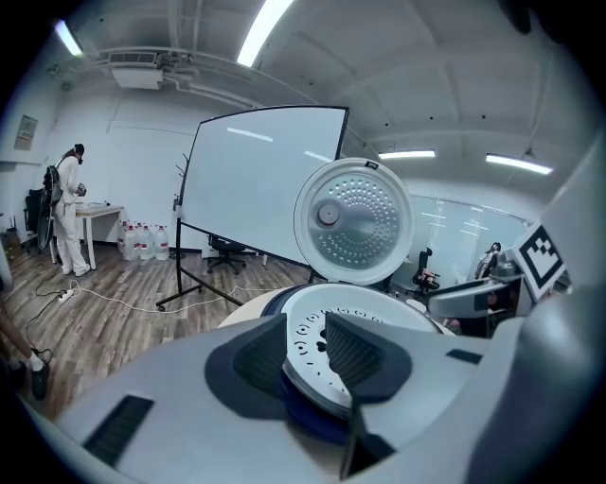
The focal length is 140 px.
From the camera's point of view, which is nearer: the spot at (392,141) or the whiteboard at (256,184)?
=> The whiteboard at (256,184), I think.
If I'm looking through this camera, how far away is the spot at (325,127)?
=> It's roughly 60.6 centimetres from the lens.
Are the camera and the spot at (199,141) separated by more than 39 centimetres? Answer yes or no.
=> Yes.
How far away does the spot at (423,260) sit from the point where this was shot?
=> Approximately 249.8 centimetres.
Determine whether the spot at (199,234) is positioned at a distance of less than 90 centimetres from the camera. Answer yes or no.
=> No.
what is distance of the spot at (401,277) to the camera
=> I'd say 314.0 centimetres.
